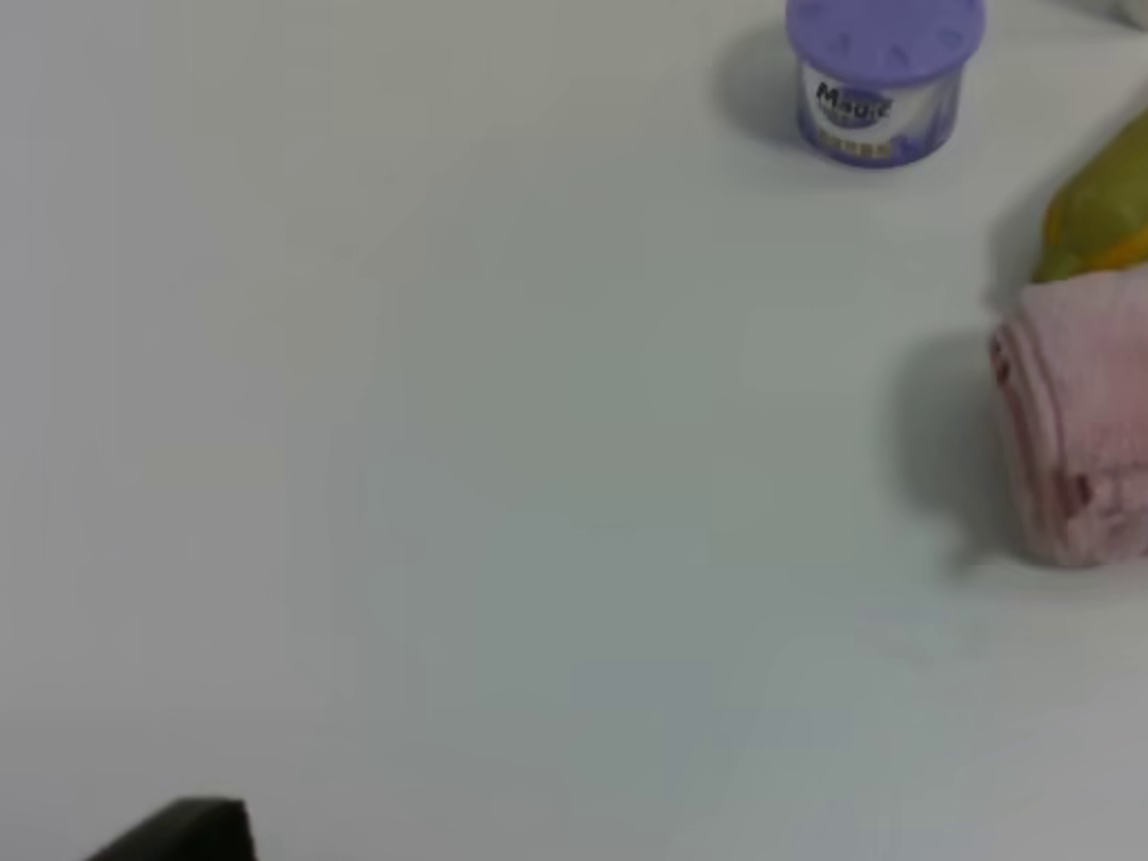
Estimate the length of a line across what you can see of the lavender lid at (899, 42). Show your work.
Actual span ≈ 7.0 cm
Edge pixels: (790, 42), (980, 42)
Span in the image = 980 - 790 = 190 px
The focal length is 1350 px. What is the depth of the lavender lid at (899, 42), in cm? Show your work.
Depth = focal length · actual span / span in the image = 1350 · 7.0 / 190 = 49.7 cm
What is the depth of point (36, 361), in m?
0.523
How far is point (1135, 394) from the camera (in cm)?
40.6
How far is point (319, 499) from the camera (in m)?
0.487
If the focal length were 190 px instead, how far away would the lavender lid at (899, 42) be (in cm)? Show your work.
Depth = focal length · actual span / span in the image = 190 · 7.0 / 190 = 7.0 cm
